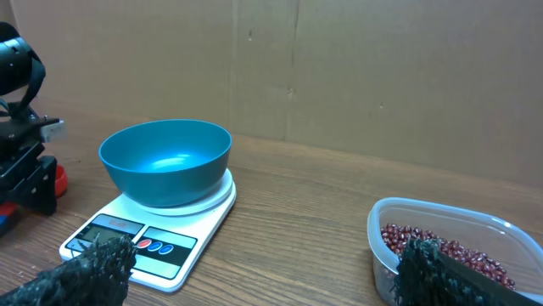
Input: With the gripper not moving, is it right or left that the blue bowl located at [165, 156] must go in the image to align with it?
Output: right
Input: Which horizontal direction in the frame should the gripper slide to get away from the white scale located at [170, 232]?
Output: right
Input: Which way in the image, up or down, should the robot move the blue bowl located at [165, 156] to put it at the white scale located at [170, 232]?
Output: down
